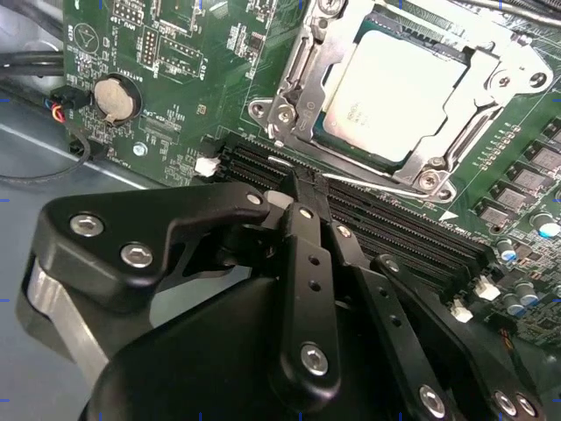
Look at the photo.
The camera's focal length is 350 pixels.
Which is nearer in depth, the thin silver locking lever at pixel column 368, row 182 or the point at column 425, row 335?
the point at column 425, row 335
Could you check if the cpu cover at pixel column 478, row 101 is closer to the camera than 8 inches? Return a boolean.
true
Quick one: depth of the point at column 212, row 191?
4.0 inches
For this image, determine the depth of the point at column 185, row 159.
7.1 inches
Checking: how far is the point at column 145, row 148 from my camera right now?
7.1 inches
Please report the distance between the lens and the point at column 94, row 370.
2.4 inches
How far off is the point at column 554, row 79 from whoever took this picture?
5.0 inches
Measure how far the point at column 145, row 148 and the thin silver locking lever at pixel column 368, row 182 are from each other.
4.5 inches
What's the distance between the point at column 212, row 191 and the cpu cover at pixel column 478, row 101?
4.2 inches
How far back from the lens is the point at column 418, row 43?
4.9 inches
